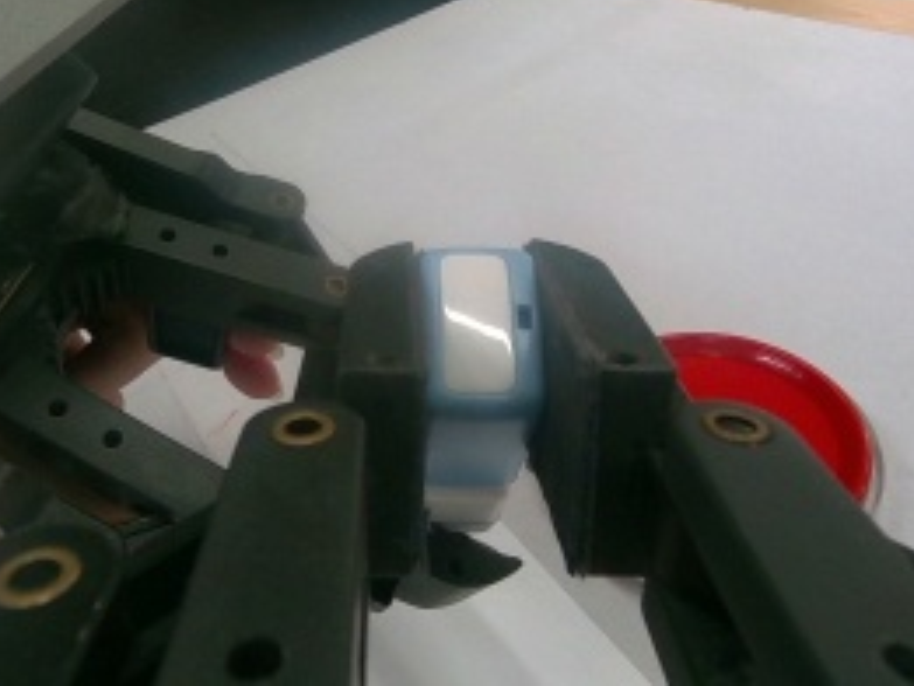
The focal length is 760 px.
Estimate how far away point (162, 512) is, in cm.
11.7
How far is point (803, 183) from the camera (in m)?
0.300
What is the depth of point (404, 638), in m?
0.185
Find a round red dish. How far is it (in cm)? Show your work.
Position in the image: (737, 369)
Edge pixels: (674, 333), (876, 458)
Span in pixels = sqrt((876 - 674)^2 + (458 - 333)^2) = 238 px
True span: about 6.2 cm
Depth = focal length * true span / span in pixels = 760 * 6.2 / 238 = 19.8 cm
